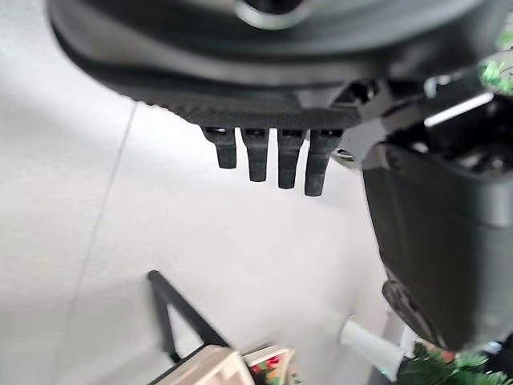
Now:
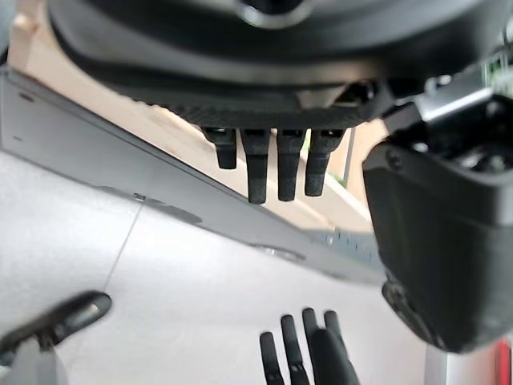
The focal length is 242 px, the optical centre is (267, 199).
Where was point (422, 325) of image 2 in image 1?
on the gripper
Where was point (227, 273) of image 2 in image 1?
hidden
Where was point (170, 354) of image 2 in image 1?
[192, 186]
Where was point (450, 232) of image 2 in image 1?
on the gripper
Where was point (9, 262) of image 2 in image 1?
[36, 54]
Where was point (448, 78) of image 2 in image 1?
on the gripper
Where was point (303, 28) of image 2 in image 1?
on the gripper
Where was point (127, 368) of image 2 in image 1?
[157, 187]
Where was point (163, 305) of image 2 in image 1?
[185, 141]
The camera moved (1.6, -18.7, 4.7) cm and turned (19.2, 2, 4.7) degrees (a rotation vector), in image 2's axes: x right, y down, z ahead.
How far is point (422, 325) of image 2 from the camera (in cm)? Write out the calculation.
Match in image 1: it moves with the camera, so can't triangulate
Estimated depth ~ 8.5 cm
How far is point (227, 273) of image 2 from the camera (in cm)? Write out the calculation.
Match in image 1: hidden, so can't triangulate
Estimated depth ~ 77.5 cm
